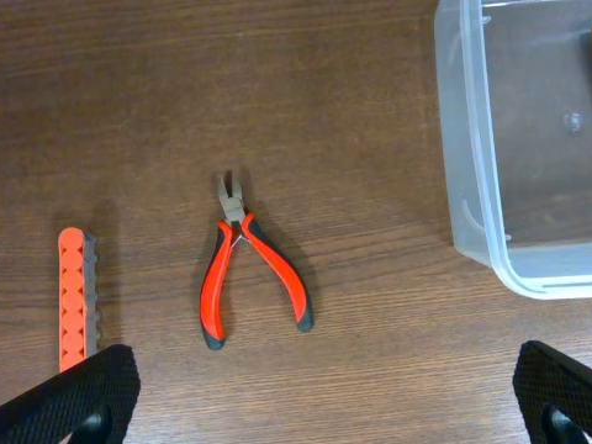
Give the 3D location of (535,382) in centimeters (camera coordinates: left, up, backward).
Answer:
(-5.2, -3.5, -8.3)

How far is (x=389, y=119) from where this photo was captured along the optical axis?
25.9 cm

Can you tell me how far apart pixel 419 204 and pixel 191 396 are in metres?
0.196

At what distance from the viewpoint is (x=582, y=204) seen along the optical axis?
0.244 m

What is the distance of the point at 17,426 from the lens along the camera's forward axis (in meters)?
0.064

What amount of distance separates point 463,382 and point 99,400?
233 mm

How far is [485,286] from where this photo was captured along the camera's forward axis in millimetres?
250

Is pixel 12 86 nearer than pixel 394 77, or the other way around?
pixel 394 77

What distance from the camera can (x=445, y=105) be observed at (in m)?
0.246

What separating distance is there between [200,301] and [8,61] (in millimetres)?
212

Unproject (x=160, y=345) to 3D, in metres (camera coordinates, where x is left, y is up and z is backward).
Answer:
(0.089, -0.082, -0.272)

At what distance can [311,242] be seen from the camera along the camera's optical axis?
0.263m

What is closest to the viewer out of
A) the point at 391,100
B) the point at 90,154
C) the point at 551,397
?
the point at 551,397

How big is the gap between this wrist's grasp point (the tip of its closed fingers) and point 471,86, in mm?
127

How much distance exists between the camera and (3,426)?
6.3 centimetres

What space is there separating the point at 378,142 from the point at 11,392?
296mm

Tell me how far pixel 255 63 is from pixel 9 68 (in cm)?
17.0

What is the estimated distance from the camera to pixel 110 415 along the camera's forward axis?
3.46 inches

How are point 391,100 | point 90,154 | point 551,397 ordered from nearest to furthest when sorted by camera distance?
point 551,397 < point 391,100 < point 90,154

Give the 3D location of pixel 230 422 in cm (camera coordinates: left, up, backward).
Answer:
(4.3, -13.2, -26.6)

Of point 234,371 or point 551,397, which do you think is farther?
point 234,371

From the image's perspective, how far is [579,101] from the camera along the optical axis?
246 mm

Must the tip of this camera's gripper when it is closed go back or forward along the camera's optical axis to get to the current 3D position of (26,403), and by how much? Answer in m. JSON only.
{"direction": "back", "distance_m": 0.026}

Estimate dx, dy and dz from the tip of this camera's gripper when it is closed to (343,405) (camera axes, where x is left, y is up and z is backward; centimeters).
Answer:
(-2.4, -8.6, -16.4)

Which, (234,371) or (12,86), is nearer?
(234,371)

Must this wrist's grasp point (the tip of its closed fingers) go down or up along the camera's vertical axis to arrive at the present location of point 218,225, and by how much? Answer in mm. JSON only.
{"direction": "up", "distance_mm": 32}

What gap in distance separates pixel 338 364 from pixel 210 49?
225 mm
